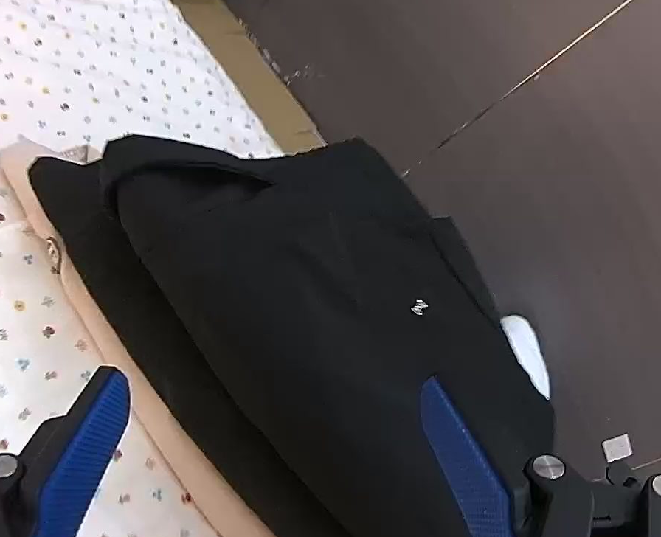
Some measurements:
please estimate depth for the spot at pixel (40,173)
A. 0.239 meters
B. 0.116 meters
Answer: A.
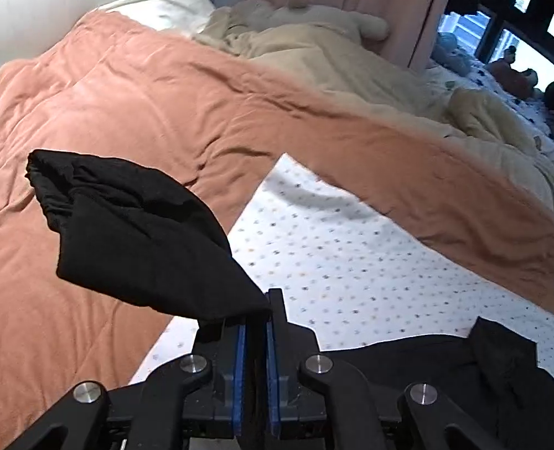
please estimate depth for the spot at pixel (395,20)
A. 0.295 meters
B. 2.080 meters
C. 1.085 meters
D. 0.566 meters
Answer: C.
